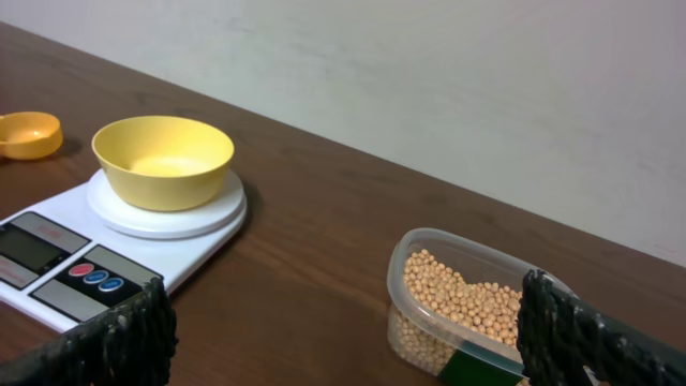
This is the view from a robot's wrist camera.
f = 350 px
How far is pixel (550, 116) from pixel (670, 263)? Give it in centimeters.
~28.0 centimeters
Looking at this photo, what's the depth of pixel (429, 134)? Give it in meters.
~0.570 meters
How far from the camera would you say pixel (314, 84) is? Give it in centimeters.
~59.5 centimeters
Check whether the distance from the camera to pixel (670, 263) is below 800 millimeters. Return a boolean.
true
